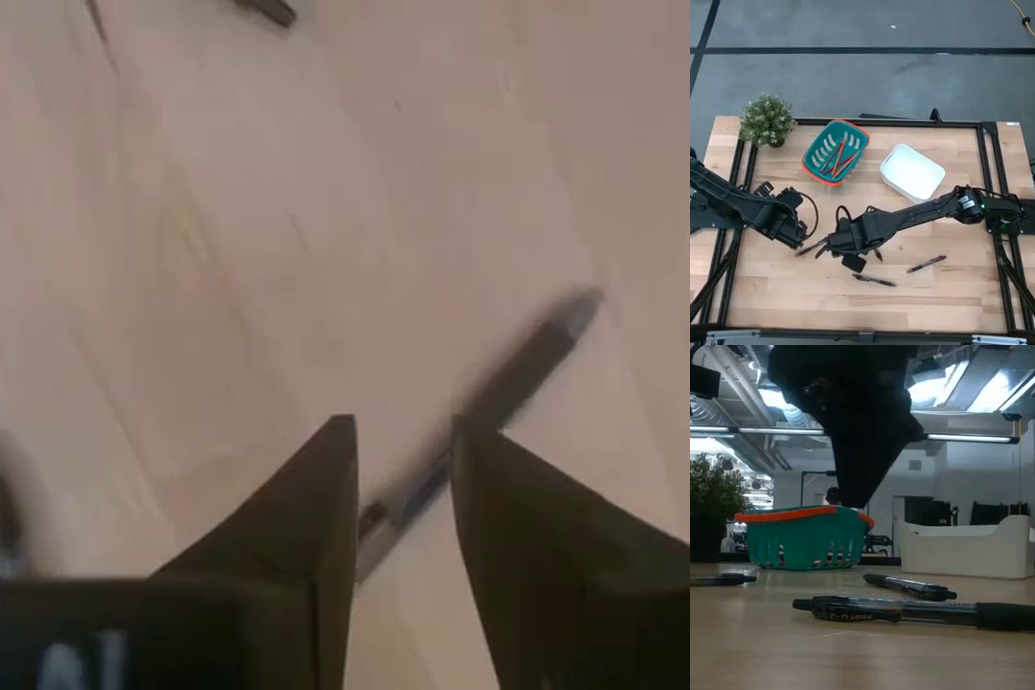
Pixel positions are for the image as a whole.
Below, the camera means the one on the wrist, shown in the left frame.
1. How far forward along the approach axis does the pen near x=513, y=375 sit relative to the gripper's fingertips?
I'd say 69 millimeters.
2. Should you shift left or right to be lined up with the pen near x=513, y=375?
Looks like right.
